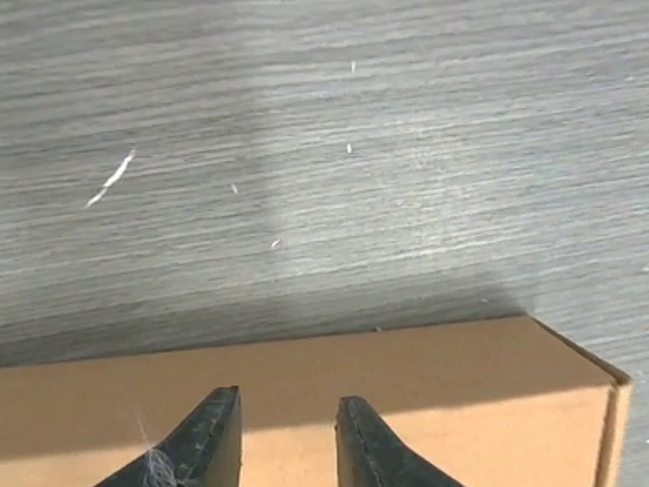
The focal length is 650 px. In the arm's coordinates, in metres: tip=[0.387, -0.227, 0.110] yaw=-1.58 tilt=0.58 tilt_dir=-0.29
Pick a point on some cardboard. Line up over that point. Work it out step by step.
Cardboard: at (502, 403)
Spot straight below the gripper: (237, 285)
Offset right in the picture ≈ 0.075 m
Offset up in the picture ≈ -0.024 m
Picture right, in the arm's axes = (cos(yaw), sin(yaw)) = (cos(-1.58), sin(-1.58)) = (-0.009, -1.000)
Picture up, in the arm's axes = (-sin(yaw), cos(yaw)) = (1.000, -0.009)
Move = offset right · picture right + offset up · picture up = 0.075 · (-0.009, -1.000) + (-0.024) · (1.000, -0.009) = (-0.025, -0.075) m
New position = tip + move = (0.387, -0.227) + (-0.025, -0.075) = (0.362, -0.302) m
Length of the move = √((-0.025)² + (-0.075)²) = 0.079 m
Lined up to begin with (within 0.02 m)? 0.079 ≥ 0.02, so no
